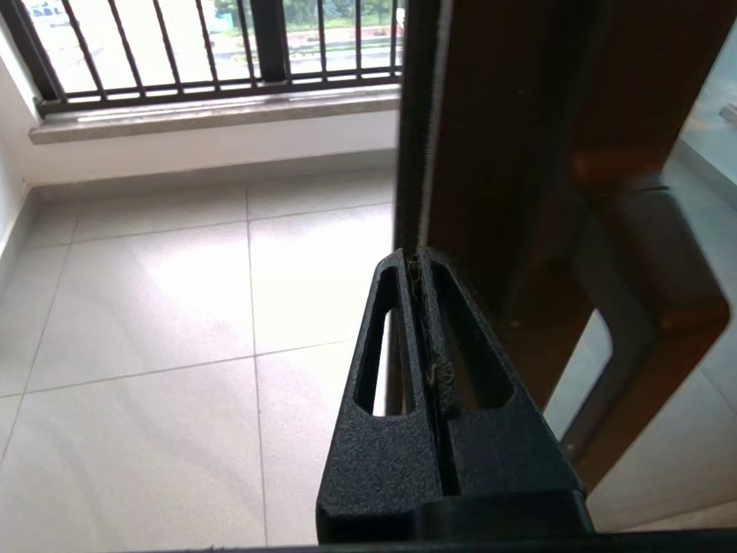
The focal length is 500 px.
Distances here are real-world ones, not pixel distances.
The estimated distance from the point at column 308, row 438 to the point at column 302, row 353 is 1 ft.
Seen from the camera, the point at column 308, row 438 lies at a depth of 4 ft.
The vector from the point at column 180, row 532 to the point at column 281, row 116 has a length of 5 ft.
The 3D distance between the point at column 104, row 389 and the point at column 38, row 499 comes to 1 ft.
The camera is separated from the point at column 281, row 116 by 7 ft.
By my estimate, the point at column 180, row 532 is 4 ft from the camera.
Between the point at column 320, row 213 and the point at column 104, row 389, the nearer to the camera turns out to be the point at column 104, row 389.
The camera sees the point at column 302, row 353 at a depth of 5 ft.
